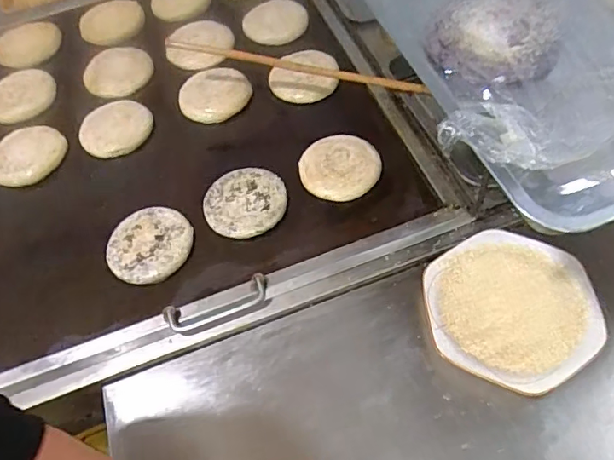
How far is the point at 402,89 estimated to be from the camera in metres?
0.90

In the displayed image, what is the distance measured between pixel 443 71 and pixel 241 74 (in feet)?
2.09

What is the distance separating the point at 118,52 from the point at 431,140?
0.62m

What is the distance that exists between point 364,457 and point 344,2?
94.7 cm

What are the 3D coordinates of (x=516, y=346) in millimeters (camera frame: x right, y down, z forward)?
(252, 140, 621)

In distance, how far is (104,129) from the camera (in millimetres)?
933

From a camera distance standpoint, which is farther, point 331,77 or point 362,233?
point 331,77

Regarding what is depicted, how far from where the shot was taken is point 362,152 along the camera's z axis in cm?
85.5

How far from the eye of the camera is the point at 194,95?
37.93 inches

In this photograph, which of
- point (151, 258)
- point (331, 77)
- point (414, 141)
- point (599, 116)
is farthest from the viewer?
point (331, 77)

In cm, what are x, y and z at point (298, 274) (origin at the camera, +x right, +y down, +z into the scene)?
(-1.2, 6.2, 72.3)

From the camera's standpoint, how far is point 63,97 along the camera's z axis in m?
1.07

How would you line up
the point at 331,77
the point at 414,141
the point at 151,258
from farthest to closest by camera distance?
the point at 331,77 > the point at 414,141 > the point at 151,258

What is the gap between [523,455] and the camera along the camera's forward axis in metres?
0.57

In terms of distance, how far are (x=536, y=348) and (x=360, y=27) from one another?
0.85 m

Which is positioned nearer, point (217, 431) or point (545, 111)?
point (545, 111)

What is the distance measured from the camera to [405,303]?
696 mm

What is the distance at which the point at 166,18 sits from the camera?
36.78 inches

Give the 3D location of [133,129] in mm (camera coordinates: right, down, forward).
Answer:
(-313, -181, 951)

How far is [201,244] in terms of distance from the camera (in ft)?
2.60

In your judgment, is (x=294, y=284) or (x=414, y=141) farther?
(x=414, y=141)

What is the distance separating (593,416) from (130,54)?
0.98 metres

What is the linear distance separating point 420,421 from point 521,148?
1.196 feet
